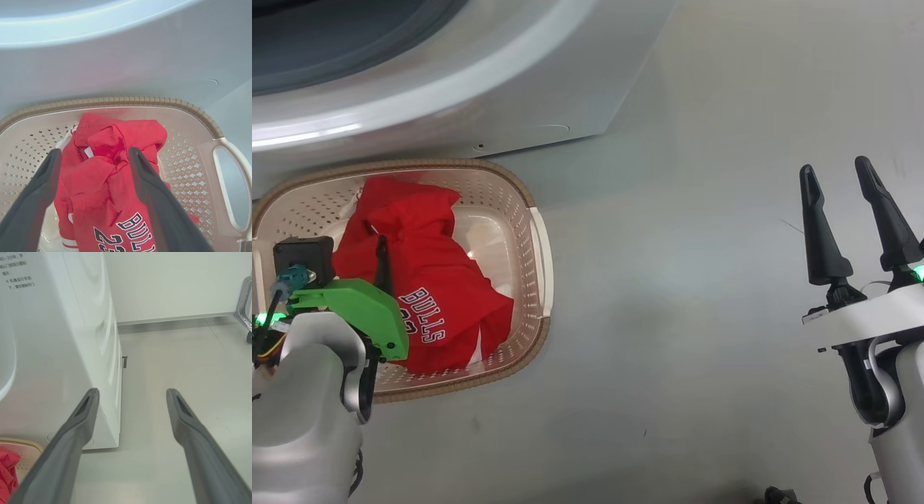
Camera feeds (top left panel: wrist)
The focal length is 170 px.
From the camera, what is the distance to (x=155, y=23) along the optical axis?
147mm

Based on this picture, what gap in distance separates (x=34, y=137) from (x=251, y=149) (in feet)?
1.553

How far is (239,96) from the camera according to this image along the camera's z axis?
482 millimetres

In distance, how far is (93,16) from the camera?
125 millimetres

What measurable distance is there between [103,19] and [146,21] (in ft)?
0.116

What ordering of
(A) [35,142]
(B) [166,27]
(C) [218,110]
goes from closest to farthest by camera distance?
(B) [166,27] → (A) [35,142] → (C) [218,110]

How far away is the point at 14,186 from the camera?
196 millimetres

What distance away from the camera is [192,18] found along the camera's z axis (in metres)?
0.153

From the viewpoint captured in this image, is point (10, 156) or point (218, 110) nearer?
point (10, 156)

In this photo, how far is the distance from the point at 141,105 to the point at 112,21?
10.2cm

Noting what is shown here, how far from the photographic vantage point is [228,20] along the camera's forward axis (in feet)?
0.543

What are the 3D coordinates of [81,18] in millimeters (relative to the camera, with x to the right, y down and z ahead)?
(-32, -79, 124)

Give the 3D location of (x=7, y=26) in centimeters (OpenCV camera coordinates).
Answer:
(-8.4, -7.2, 11.1)

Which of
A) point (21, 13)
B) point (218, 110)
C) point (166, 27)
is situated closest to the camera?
point (21, 13)

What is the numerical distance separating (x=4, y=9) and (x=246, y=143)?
1.673 feet

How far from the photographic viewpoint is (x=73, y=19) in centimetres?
12.2

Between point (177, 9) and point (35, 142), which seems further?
point (35, 142)

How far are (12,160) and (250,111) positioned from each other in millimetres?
540

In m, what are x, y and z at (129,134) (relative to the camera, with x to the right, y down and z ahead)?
(0.003, 0.008, 0.158)

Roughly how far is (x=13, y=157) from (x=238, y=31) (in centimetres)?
28.1

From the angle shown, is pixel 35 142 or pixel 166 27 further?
pixel 35 142

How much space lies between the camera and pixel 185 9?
0.141m

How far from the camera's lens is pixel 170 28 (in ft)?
0.517
